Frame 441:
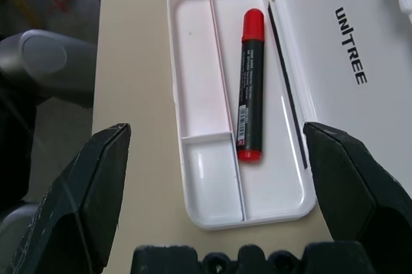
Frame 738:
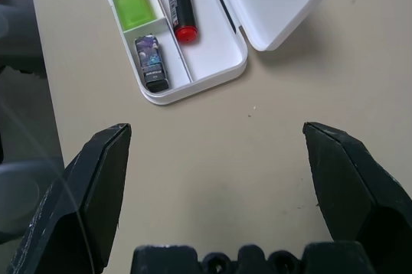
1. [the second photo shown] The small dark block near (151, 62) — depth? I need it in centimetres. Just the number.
23
